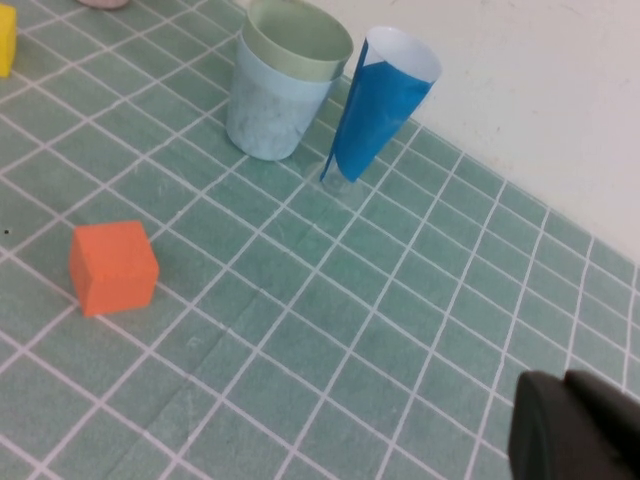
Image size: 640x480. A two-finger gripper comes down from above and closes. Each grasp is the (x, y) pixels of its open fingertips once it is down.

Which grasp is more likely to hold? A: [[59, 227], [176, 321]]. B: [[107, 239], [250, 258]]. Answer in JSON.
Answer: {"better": "A", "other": "slips"}

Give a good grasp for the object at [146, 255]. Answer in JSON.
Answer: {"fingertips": [[23, 267], [187, 291]]}

